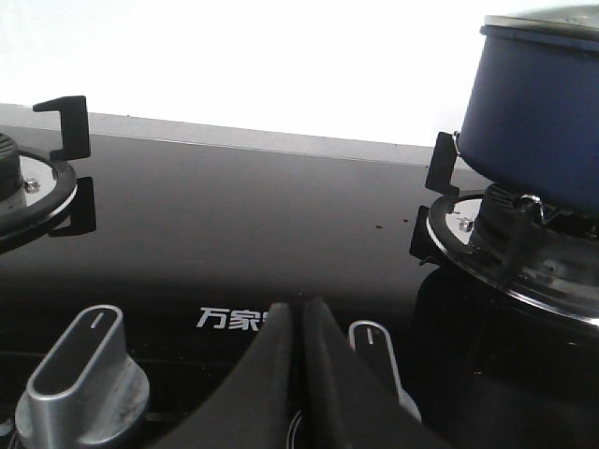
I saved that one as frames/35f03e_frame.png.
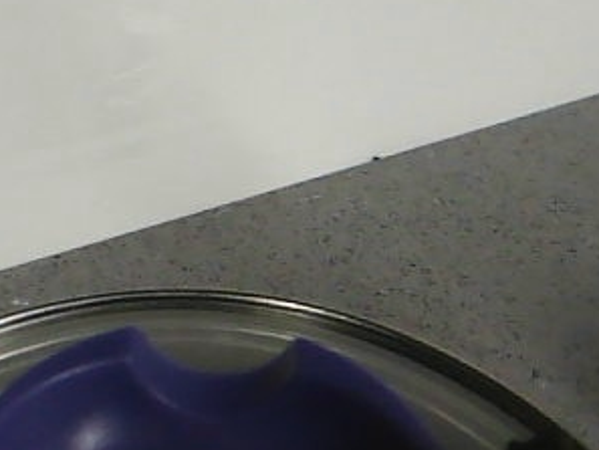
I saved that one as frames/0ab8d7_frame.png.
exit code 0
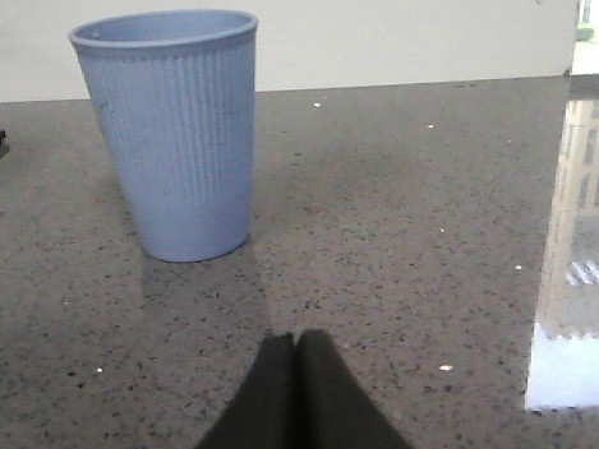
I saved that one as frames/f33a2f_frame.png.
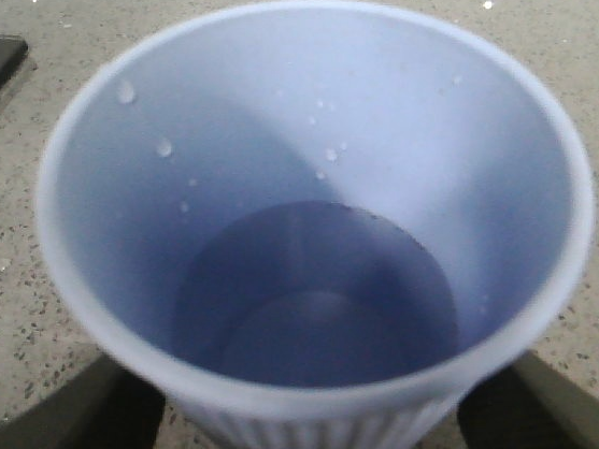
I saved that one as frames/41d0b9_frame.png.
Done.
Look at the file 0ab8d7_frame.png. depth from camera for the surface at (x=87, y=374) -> about 11.0 centimeters
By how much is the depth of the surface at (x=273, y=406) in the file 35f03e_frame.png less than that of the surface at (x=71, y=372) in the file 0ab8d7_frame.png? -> 4.0 centimeters
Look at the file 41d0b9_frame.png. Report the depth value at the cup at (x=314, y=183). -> about 13.5 centimeters
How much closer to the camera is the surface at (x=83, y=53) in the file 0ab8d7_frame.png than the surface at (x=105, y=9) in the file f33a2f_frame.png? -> 15.8 centimeters
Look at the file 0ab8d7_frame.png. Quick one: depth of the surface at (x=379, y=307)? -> about 42.7 centimeters
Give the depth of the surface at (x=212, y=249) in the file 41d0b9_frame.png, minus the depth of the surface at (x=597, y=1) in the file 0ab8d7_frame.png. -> -40.8 centimeters
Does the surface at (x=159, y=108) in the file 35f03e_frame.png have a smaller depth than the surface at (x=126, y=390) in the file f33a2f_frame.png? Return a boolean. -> false
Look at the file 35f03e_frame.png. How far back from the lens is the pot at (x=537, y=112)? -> about 24.9 centimeters
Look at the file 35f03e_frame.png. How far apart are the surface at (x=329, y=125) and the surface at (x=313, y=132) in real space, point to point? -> about 2.2 centimeters
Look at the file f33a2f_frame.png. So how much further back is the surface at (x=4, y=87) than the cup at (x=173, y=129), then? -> about 31.0 centimeters
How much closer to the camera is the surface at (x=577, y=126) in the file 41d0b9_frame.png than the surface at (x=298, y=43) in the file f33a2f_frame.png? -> 30.2 centimeters
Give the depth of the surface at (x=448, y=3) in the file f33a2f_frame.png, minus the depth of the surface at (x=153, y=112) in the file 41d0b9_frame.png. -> 42.7 centimeters
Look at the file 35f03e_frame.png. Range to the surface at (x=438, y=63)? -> about 54.1 centimeters
